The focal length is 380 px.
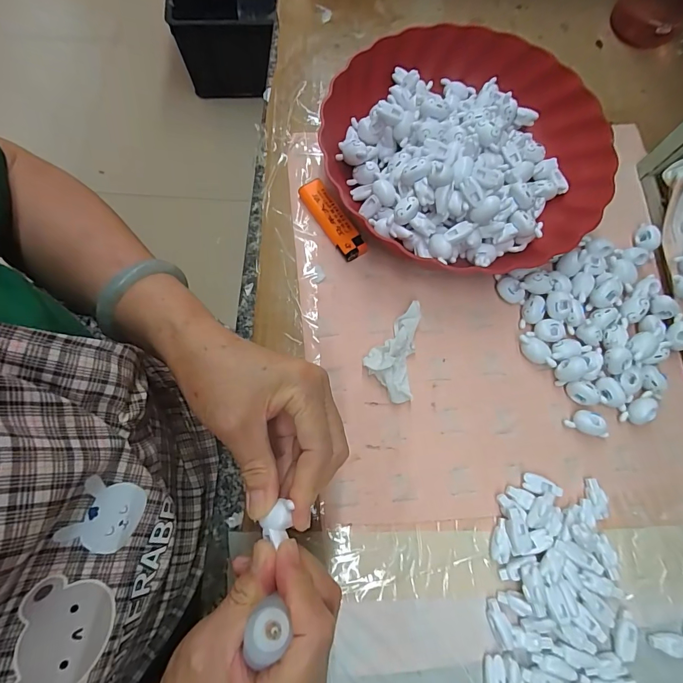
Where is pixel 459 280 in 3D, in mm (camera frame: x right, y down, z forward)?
(104, -54, 337)

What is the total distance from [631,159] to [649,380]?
24.1 centimetres

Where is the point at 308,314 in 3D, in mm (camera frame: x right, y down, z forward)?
(-28, -23, 326)

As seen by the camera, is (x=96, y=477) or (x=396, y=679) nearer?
(x=96, y=477)

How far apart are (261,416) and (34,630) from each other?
12.9 cm

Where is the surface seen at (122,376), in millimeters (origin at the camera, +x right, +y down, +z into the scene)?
(-115, 18, 203)

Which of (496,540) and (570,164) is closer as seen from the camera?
(496,540)

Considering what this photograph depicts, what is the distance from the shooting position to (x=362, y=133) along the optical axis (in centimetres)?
35.5

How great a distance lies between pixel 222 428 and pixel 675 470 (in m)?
0.344

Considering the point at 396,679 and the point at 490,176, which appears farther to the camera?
the point at 490,176

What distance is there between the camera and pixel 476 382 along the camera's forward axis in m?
0.315

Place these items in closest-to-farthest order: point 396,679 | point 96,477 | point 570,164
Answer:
point 96,477, point 396,679, point 570,164

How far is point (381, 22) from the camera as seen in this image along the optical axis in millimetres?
423

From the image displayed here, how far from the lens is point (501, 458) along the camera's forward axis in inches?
11.73

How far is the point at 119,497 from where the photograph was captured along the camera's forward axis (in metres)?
0.194

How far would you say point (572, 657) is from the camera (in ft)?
0.838

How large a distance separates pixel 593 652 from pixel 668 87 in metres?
0.541

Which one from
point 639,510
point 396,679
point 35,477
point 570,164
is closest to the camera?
point 35,477

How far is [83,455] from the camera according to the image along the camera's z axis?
6.94 inches

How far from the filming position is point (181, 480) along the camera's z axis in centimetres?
29.7

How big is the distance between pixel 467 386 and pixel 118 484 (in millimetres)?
249

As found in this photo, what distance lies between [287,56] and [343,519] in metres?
0.446

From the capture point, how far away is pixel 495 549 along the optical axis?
0.893 feet
